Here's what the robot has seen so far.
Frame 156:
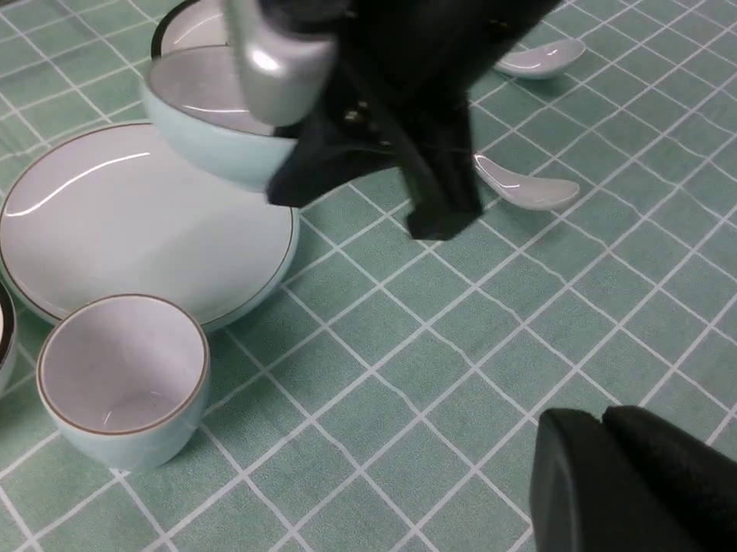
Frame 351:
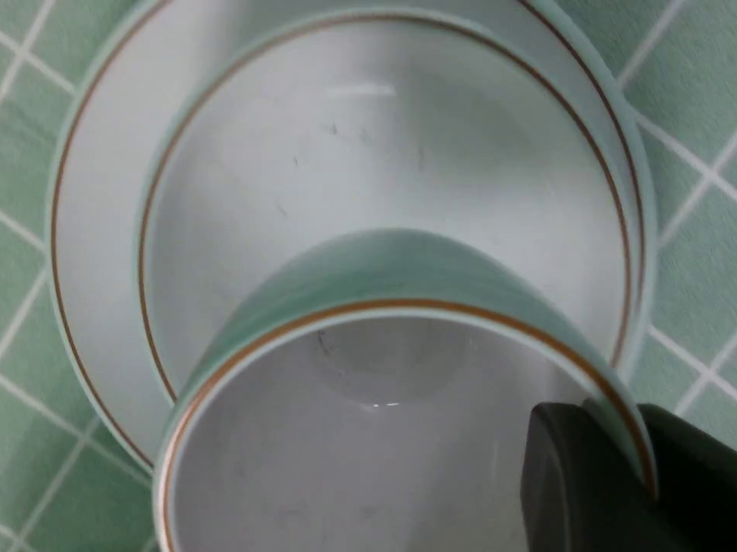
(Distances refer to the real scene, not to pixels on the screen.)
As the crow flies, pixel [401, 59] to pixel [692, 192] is 4 inches.
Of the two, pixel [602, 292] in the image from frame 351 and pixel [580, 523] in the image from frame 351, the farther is pixel [602, 292] in the image from frame 351.
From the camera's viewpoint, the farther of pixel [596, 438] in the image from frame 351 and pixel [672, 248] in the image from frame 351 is pixel [672, 248] in the image from frame 351.
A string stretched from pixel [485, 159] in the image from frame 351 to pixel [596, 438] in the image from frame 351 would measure 5 inches.
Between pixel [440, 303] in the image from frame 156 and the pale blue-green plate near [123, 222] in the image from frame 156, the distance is 8 inches.
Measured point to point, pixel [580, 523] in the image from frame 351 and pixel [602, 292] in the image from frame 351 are 5 inches apart.
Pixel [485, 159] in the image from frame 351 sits 8 inches from the camera.
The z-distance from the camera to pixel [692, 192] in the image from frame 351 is 9 inches.
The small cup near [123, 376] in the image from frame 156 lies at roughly 14 inches from the camera.
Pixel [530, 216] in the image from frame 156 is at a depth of 20 inches.
